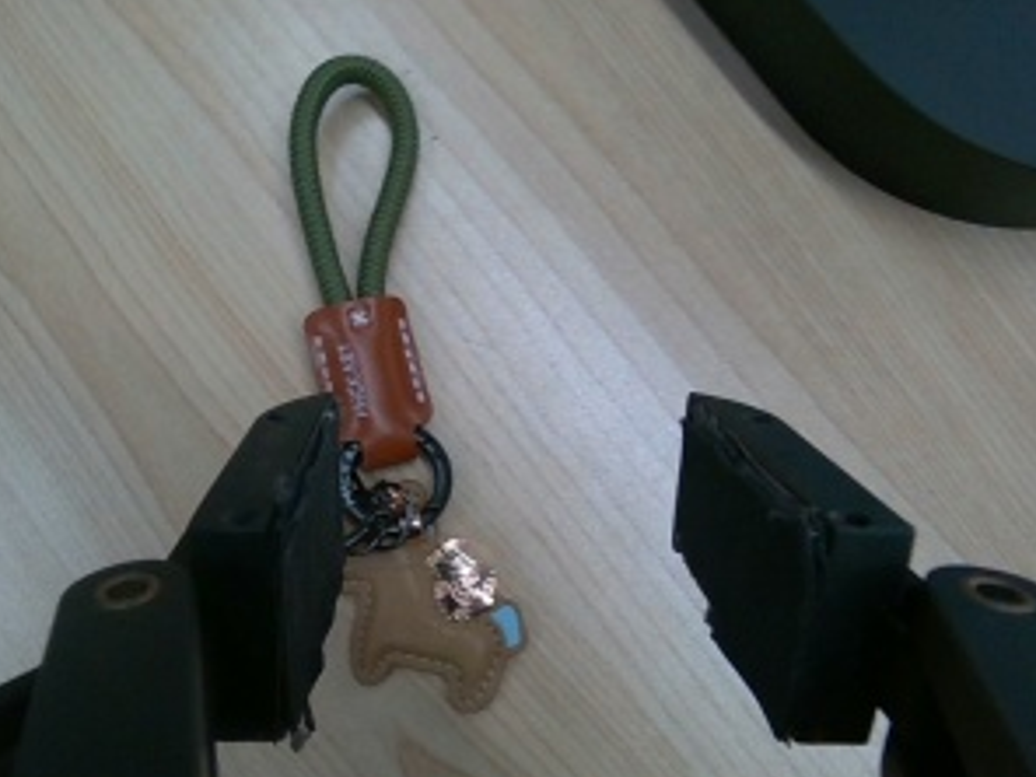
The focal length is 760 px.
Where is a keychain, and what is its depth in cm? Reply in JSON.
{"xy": [439, 628], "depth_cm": 18.1}
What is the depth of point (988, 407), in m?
0.191
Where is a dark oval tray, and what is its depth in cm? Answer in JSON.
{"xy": [995, 99], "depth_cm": 20.0}
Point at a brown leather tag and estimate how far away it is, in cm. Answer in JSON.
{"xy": [362, 348], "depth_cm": 18.0}
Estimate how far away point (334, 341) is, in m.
0.180
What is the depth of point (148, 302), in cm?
19.5
